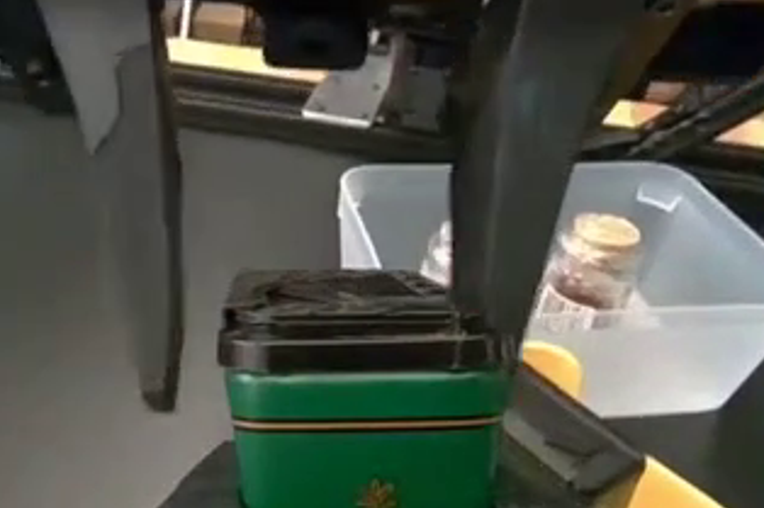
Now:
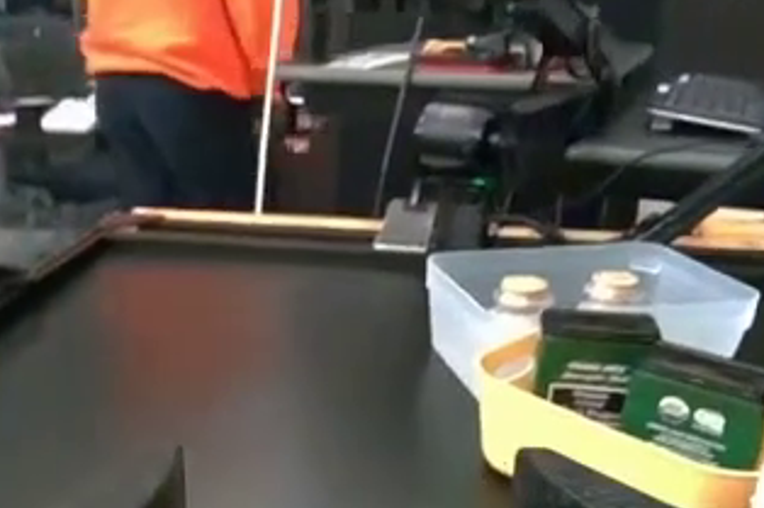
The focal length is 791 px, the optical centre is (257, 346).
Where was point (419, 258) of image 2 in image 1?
[362, 135]
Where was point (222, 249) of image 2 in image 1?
hidden
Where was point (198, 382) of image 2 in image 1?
out of view
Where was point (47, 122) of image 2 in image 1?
out of view
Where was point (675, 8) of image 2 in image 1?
out of view
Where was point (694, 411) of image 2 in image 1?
out of view
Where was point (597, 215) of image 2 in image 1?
hidden
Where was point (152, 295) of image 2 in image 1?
out of view
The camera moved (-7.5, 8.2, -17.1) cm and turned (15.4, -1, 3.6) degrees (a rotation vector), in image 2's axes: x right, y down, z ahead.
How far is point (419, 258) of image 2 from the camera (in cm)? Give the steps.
Same point in image 1: (362, 135)
Lens distortion: small
With the camera's turn undone = (362, 135) rotated by (-15.4, 1, -3.6) degrees = (366, 346)
Shift in y = 346 - 258 = 88 px
Pixels from centre = 346 - 346 = 0 px
Depth = (focal length * move down - pixels from centre * move ahead) / shift = (791 * 8.2 - 0 * (-17.1)) / 88 = (6486.2 - 0) / 88 = 6486.2 / 88 = 73.7 cm
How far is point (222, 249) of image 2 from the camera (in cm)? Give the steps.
Same point in image 1: hidden, so can't triangulate
Estimated depth: about 80.9 cm
